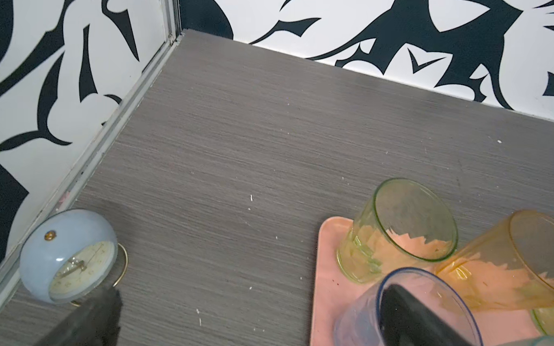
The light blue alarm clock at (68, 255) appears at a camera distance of 25 cm.
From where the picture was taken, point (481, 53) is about 63 cm away.
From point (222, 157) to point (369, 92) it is 38 cm.
